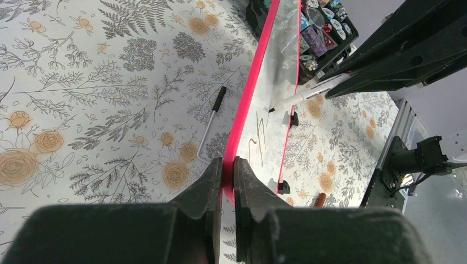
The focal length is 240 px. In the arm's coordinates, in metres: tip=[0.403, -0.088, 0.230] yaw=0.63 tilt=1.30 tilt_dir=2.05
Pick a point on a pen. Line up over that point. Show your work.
Pen: pixel (331, 82)
Spot straight below the gripper: (157, 200)
Gap right in the image ≈ 0.103 m
Gap up in the image ≈ 0.092 m
Image right, in the arm's axes = (cos(yaw), sin(yaw)) = (cos(0.63), sin(0.63)) = (0.808, 0.589)
Image up, in the arm's axes = (-sin(yaw), cos(yaw)) = (-0.589, 0.808)
Move = gap right · image right + gap up · image up = 0.103 · (0.808, 0.589) + 0.092 · (-0.589, 0.808) = (0.029, 0.135) m
Target = tip + move = (0.403, -0.088) + (0.029, 0.135) = (0.432, 0.047) m
Length of the move = √(0.029² + 0.135²) = 0.138 m
Lined up to begin with (within 0.02 m)? 0.138 ≥ 0.02, so no
